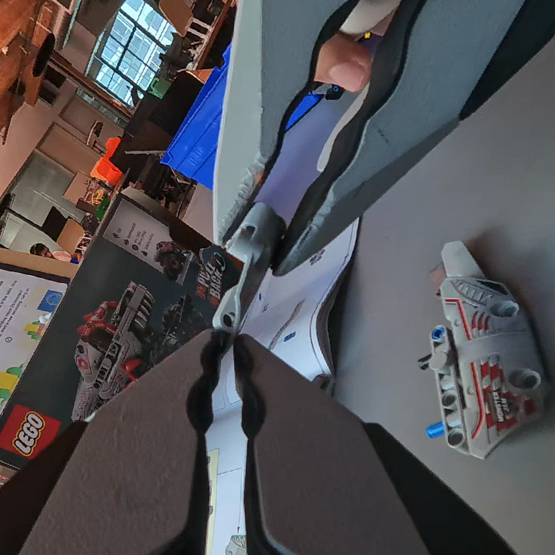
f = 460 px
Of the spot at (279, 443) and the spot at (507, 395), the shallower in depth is the spot at (279, 443).
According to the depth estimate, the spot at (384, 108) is 14 centimeters from the camera.
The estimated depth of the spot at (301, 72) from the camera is 13 centimeters.
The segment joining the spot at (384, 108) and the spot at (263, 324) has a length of 24 centimeters.
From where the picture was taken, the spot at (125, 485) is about 7 centimeters away.
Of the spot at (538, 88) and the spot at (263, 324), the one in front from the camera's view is the spot at (538, 88).
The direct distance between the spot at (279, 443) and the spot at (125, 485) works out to 3 centimeters.
